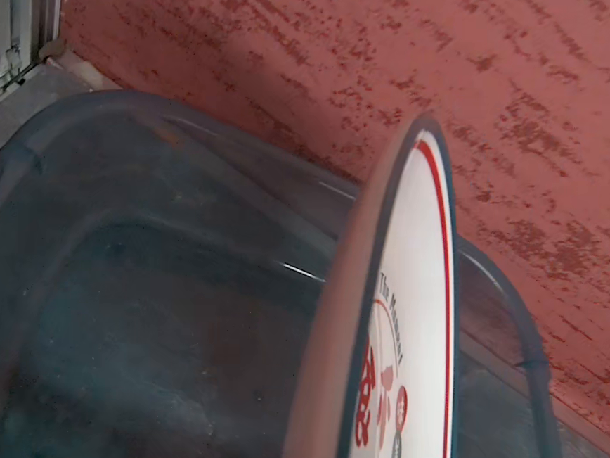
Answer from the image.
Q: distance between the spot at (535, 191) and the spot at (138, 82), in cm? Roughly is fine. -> 33 centimetres.
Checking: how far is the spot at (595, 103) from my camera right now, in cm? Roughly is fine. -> 30 centimetres.
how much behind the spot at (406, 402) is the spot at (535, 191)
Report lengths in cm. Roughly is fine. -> 17 centimetres.
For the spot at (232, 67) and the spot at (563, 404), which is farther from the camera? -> The spot at (563, 404).
